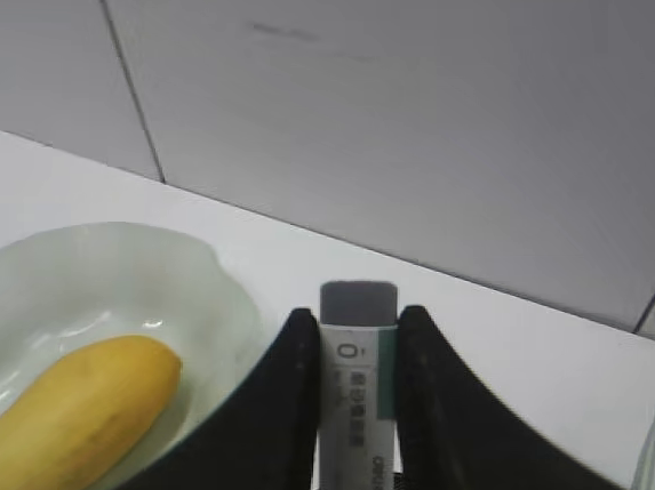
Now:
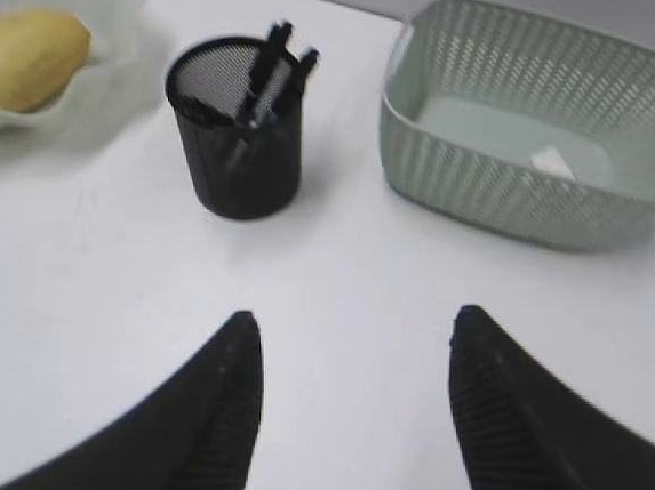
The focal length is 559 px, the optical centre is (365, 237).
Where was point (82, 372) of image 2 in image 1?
out of view
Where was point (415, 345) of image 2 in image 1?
out of view
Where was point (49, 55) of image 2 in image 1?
[119, 420]
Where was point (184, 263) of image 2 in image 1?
out of view
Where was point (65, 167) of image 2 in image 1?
out of view
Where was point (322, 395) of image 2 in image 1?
out of view
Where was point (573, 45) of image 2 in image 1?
out of view
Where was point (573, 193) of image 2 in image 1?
out of view
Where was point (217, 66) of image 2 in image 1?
out of view
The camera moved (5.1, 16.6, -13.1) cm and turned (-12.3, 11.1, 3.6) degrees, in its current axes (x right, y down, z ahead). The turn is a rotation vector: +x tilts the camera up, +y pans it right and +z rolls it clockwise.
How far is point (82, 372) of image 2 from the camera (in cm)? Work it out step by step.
Same point in image 1: out of view, so can't triangulate
Estimated depth ≈ 32.0 cm
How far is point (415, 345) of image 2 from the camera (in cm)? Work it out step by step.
Same point in image 1: out of view, so can't triangulate
Estimated depth ≈ 34.8 cm
